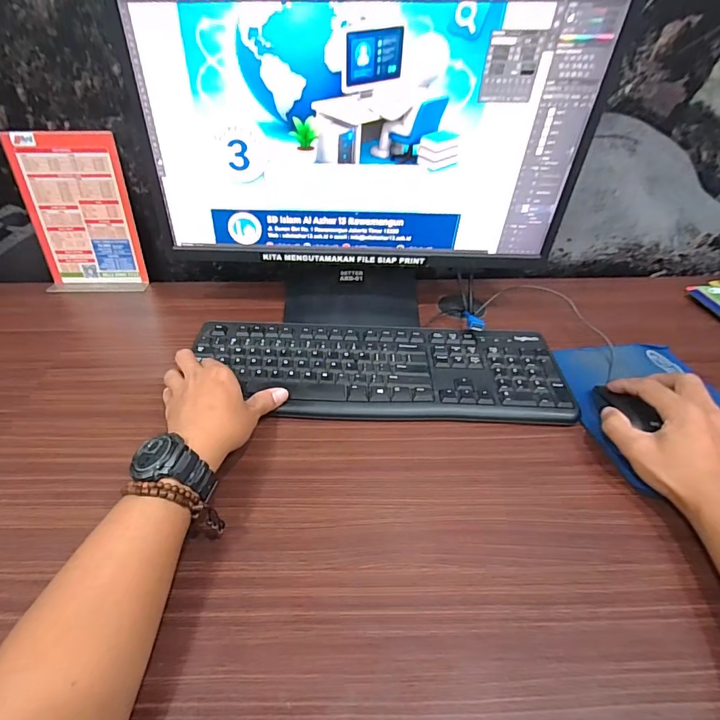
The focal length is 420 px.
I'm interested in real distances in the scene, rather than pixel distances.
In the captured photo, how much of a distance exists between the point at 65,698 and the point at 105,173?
2.006ft

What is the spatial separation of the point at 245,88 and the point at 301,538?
1.499 ft

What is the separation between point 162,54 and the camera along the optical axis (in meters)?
0.433

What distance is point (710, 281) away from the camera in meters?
0.726

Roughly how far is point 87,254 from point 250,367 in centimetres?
37.3

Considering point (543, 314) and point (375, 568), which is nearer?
point (375, 568)

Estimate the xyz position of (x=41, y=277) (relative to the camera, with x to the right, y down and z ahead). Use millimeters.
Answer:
(-532, -137, 661)

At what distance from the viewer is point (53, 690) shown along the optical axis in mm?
196

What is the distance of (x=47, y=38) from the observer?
0.489 metres

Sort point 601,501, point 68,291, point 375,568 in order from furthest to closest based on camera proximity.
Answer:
1. point 68,291
2. point 601,501
3. point 375,568

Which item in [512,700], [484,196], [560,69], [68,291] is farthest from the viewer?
[68,291]

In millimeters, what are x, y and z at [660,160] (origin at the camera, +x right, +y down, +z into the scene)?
(412, -274, 652)

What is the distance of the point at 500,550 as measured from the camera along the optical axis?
0.356 meters

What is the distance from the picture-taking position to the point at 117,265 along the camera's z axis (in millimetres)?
641

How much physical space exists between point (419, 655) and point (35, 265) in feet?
2.511

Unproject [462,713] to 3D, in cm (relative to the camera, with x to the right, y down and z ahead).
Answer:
(6.5, 23.0, 27.0)

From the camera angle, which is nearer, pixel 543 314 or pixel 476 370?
pixel 476 370

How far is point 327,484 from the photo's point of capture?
39.5cm

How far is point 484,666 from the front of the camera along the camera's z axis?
0.290 metres

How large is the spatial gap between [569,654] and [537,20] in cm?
54.1

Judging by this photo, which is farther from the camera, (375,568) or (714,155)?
(714,155)

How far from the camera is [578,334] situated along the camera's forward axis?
63.8 cm

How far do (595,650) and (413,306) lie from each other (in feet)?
1.421
